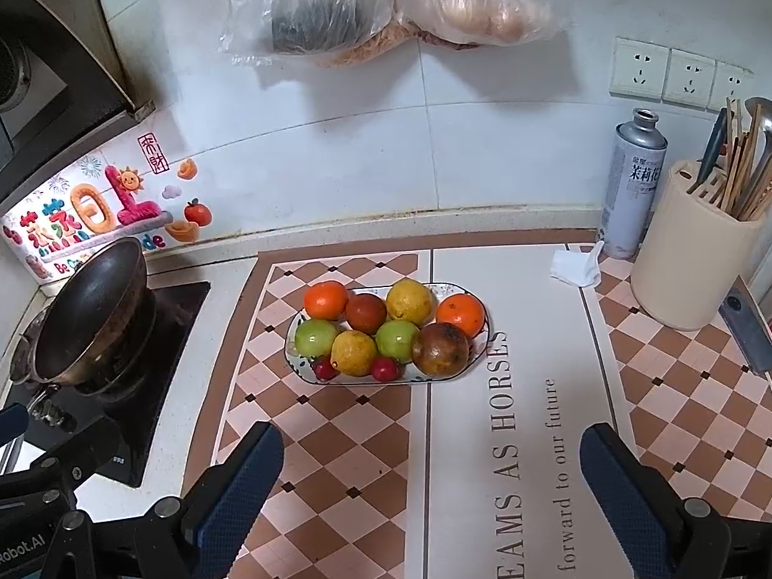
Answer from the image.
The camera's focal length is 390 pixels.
How do the oval plate at column 296, row 360 and the checked mat at column 334, row 456 compare, which is closer to the camera? Tell me briefly. Should be the checked mat.
Who is nearer to the camera, the crumpled tissue at column 576, row 269 or the brownish round fruit at column 440, row 348? Tell me briefly. The brownish round fruit, I think.
Estimate how far from the lens the cream utensil holder at column 691, row 263 is. A rough figure will do. Tell me briefly. Roughly 16 inches.
Please identify which of the counter at column 235, row 282 and the grey spray can at column 632, row 188 is nearest the camera. Answer in a sentence. The grey spray can sits closer.
distance camera the green apple at column 316, row 337
A rough figure will do. Tell me briefly. 19 inches.
